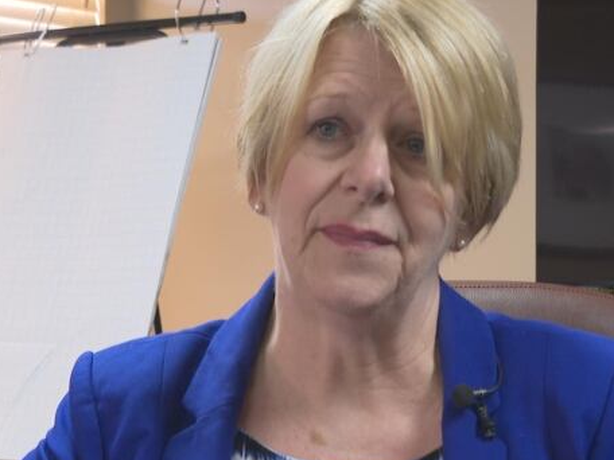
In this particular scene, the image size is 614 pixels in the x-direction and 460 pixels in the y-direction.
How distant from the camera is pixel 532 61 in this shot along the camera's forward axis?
6.78 feet

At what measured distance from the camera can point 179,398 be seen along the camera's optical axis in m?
1.06

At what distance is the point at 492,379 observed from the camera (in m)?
1.01

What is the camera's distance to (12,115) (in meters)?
2.24

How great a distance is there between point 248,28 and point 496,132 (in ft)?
5.89

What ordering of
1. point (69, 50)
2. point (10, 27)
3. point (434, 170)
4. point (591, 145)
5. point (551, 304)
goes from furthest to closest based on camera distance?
1. point (10, 27)
2. point (69, 50)
3. point (591, 145)
4. point (551, 304)
5. point (434, 170)

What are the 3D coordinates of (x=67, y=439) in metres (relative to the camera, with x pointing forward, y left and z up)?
(1.04, 0.24, -0.21)

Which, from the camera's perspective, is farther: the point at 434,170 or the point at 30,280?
the point at 30,280

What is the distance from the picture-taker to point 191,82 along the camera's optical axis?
2063mm

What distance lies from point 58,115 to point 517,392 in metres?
1.45

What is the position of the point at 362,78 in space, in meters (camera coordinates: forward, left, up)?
(0.96, -0.05, 0.14)

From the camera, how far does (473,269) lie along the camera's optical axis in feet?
7.13

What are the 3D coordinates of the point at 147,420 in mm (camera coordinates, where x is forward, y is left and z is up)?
(1033, 161, -192)

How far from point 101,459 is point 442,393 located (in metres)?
0.35

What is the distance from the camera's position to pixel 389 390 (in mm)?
1037

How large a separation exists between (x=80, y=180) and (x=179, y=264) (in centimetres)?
85

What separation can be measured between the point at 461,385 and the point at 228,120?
1.83 metres

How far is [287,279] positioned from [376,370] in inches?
5.1

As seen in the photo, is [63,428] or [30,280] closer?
[63,428]

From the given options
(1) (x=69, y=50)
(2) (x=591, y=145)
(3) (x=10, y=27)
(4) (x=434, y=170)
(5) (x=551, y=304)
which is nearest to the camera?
(4) (x=434, y=170)

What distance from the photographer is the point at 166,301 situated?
2.98 metres

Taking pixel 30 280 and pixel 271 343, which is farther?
pixel 30 280

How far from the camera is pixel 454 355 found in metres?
1.02
